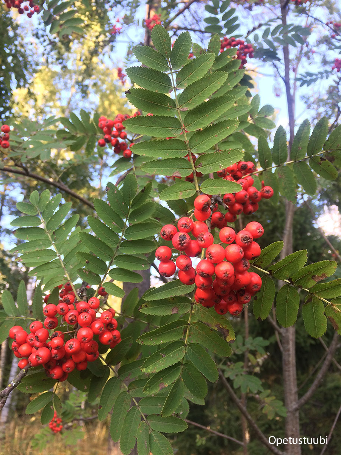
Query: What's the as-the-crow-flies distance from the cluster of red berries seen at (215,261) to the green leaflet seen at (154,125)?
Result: About 11.3 cm.
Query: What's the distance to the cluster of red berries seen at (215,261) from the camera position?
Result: About 24.4 cm.
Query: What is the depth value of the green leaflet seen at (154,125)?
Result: About 27.8 cm.
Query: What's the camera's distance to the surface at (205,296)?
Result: About 25.7 cm.
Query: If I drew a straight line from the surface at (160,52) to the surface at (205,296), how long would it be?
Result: About 18.3 cm.
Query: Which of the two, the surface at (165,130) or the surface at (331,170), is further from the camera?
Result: The surface at (331,170).
